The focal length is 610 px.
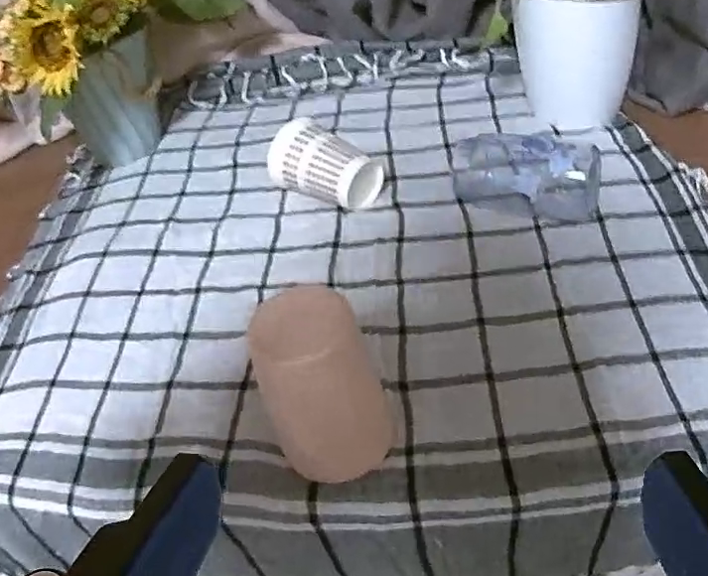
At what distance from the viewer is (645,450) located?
0.331 m

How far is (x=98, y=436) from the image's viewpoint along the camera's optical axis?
0.416 meters

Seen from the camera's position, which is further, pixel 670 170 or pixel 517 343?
pixel 670 170

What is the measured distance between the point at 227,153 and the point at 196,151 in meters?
0.048

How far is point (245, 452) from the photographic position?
38.7 cm

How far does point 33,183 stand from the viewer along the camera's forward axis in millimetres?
768

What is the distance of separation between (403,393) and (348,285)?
121 millimetres

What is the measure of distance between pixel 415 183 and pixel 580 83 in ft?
0.680

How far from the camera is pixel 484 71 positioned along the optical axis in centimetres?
75.2

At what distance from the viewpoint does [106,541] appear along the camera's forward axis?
0.086 metres

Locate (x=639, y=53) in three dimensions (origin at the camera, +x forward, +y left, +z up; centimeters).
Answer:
(64.6, -34.1, 29.0)

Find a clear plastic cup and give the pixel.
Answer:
[530,175]

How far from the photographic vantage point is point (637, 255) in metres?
0.460

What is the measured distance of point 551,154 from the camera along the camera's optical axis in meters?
0.470

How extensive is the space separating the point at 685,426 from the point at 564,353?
99 millimetres

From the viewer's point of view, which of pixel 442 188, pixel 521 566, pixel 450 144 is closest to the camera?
pixel 521 566

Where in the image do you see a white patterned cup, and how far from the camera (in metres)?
(324,164), 0.546 metres

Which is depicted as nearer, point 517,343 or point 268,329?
point 268,329

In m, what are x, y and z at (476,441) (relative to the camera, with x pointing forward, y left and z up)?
(0.364, -0.074, -0.095)
